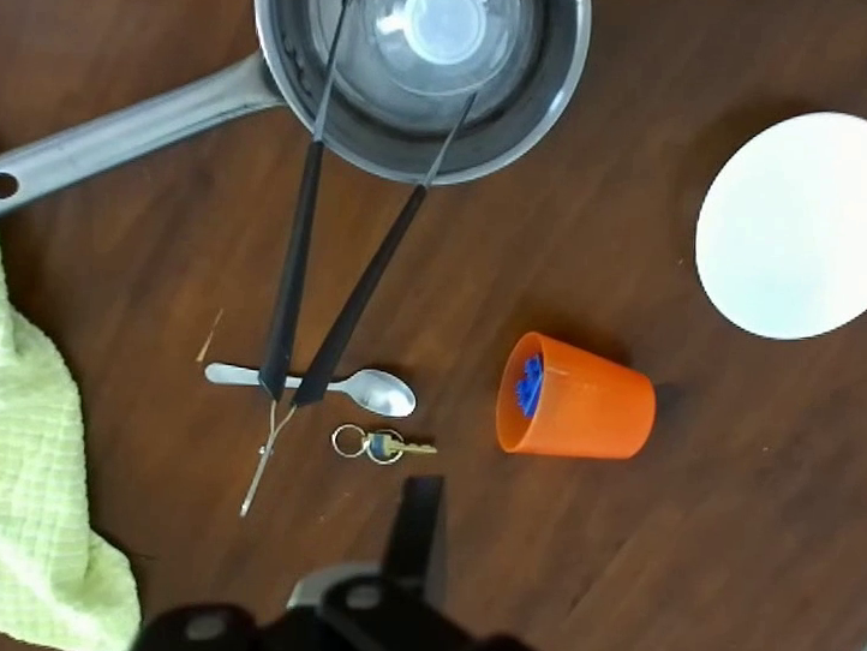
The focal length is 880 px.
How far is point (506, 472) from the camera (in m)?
0.622
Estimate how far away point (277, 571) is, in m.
0.639
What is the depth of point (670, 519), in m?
0.656
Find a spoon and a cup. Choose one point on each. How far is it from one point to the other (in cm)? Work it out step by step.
Spoon: pixel (377, 392), depth: about 56.8 cm
Cup: pixel (595, 400), depth: about 52.9 cm
Offset in the image plane: about 13.7 cm
Depth offset = 56.8 - 52.9 = 3.9 cm
Distance = sqrt(offset in the image plane^2 + depth offset^2) = sqrt(13.7^2 + 3.9^2) = 14.2 cm
